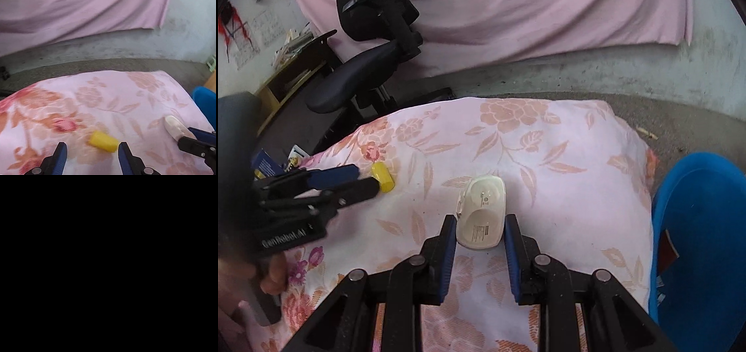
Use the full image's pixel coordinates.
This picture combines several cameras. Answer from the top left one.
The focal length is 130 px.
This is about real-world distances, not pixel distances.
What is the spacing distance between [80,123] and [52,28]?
786mm

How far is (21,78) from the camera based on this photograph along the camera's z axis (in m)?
0.824

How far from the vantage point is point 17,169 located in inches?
3.11

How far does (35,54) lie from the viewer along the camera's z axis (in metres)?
0.855

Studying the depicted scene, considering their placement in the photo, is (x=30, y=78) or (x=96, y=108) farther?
(x=30, y=78)

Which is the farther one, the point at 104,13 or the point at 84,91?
the point at 104,13

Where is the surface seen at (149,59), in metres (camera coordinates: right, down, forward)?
(0.466, -0.329, 1.436)

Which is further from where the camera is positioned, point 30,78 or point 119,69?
point 119,69

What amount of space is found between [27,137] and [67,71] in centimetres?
91.7

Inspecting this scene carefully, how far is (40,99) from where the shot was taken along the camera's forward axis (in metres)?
0.142

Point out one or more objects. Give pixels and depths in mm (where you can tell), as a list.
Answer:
- blue plastic bin (215, 107)
- white oval plastic case (175, 126): 159 mm
- small yellow cylinder (103, 141): 123 mm
- pink floral cloth (21, 117): 118 mm

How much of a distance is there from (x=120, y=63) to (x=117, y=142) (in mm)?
1119

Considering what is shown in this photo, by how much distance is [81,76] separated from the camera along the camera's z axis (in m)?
0.192

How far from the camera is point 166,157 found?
131 mm

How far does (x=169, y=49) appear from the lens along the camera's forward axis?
4.889 feet

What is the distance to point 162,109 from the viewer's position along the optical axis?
18.7 cm

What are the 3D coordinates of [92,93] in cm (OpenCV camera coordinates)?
(-2.1, 0.7, 17.2)

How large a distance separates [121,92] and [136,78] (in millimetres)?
48
